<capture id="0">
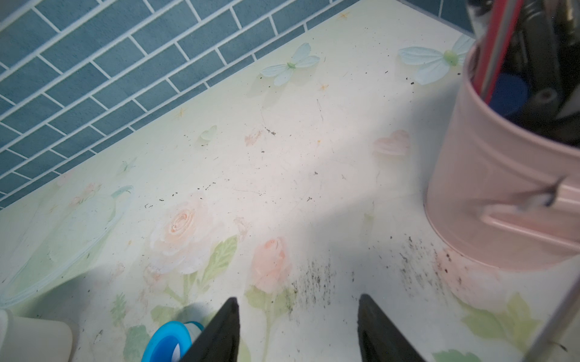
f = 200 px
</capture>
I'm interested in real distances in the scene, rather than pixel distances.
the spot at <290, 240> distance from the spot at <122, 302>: 22.6 centimetres
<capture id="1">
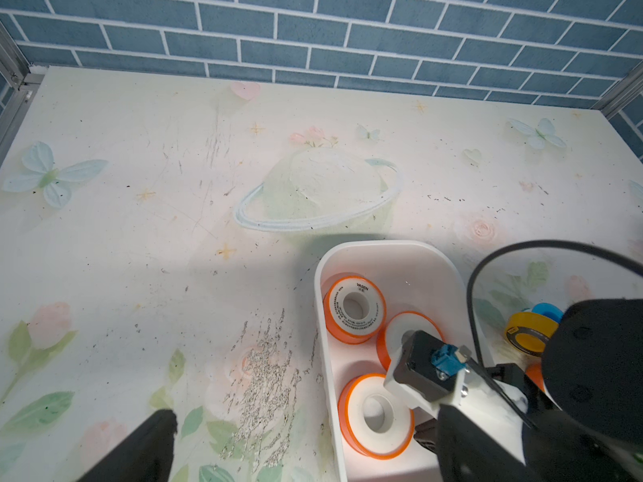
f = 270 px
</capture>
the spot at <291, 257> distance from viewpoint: 35.5 centimetres
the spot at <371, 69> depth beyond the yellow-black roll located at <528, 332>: 23.0 centimetres
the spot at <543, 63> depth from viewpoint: 61.1 centimetres
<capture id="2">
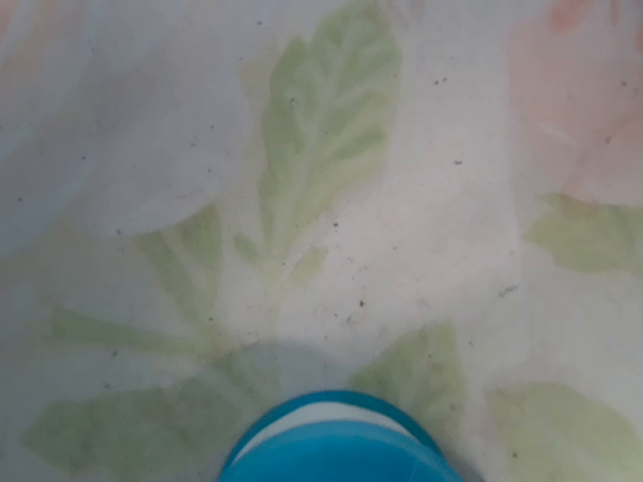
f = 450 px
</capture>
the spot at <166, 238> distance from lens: 9.9 centimetres
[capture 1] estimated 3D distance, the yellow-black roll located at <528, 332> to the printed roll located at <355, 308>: 20.4 centimetres
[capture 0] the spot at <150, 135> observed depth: 44.9 centimetres
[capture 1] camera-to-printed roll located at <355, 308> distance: 32.6 centimetres
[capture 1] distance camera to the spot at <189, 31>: 46.3 centimetres
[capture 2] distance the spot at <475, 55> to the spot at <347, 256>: 5.1 centimetres
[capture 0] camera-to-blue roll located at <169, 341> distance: 18.6 centimetres
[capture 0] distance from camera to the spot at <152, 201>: 33.0 centimetres
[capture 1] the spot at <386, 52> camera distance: 54.0 centimetres
